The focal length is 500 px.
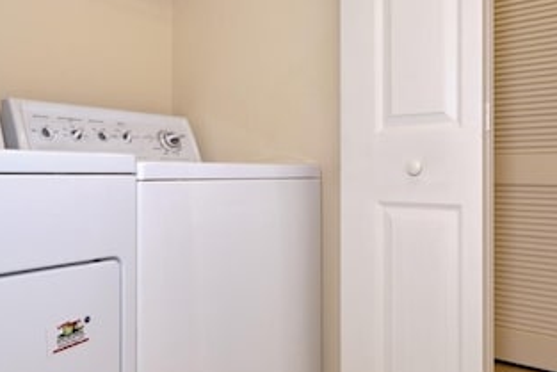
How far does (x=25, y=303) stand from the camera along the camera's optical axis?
0.83 m

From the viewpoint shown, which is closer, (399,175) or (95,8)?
(399,175)

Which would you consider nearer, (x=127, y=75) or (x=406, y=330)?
(x=406, y=330)

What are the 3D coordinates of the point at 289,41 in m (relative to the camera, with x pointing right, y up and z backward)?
(0.03, 0.47, -1.61)

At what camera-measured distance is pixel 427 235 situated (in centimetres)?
124

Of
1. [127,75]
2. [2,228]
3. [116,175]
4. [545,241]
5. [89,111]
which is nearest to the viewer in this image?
[2,228]

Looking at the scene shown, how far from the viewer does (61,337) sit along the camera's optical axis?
0.88m

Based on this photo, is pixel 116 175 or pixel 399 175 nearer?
pixel 116 175

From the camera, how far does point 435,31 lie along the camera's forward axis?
1.21 m

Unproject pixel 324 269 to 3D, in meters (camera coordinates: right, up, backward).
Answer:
(0.14, -0.26, -1.56)

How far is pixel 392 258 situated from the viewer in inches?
51.4

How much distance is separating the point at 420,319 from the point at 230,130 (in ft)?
2.95

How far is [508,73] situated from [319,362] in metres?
1.63

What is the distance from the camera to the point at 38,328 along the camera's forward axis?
85cm

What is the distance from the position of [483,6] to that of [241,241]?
801 millimetres

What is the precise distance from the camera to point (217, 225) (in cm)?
119

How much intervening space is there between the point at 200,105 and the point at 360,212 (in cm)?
81

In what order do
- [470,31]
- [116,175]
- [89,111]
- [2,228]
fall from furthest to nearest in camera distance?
[89,111] > [470,31] > [116,175] > [2,228]

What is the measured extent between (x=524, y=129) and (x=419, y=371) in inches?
58.7

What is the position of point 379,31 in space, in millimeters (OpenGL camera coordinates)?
(269, 411, -1314)

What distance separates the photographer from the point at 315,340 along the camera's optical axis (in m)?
1.54

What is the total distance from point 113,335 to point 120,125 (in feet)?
2.54

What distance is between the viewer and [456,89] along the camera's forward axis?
3.89 ft
